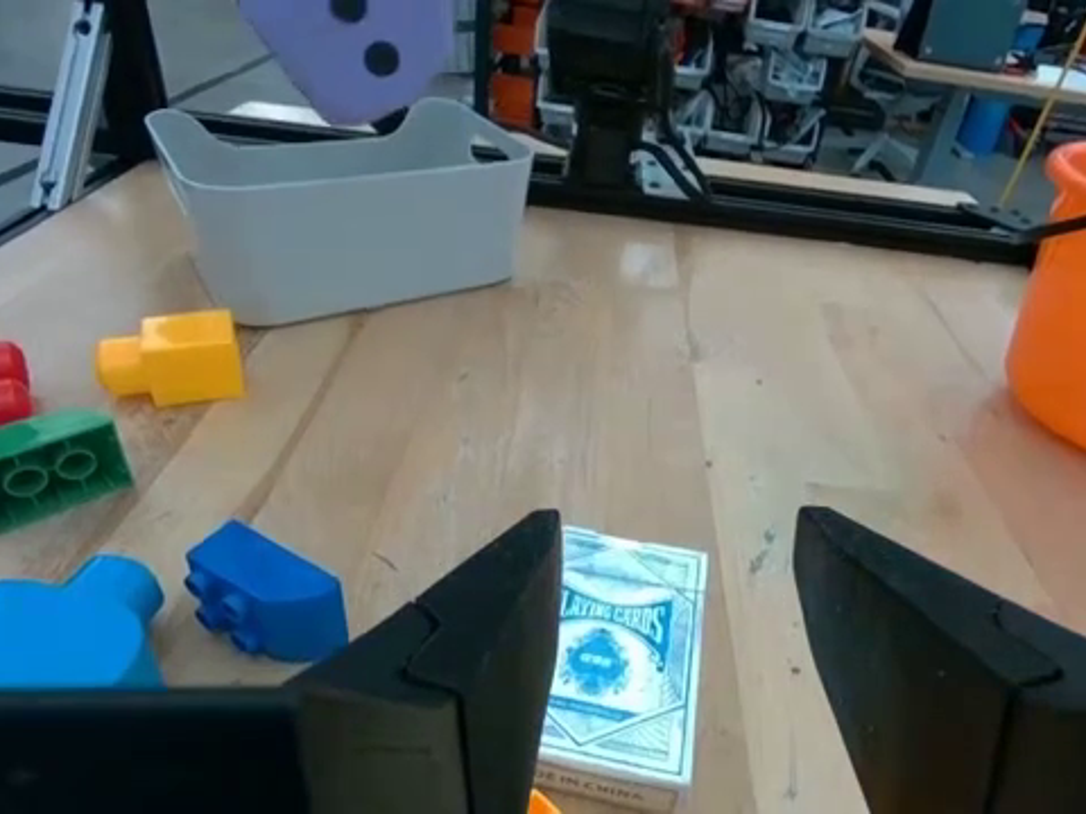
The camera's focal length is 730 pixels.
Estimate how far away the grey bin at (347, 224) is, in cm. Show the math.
Actual size ~ 17.9 cm
Edges: (187, 218), (524, 206)
Size in the image = sqrt((524 - 187)**2 + (218 - 206)**2) = 337 px
Distance from the camera = focal length * actual size / size in the image = 730 * 17.9 / 337 = 38.8 cm
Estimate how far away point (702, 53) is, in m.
1.983
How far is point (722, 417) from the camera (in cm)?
38.2
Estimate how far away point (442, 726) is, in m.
0.055
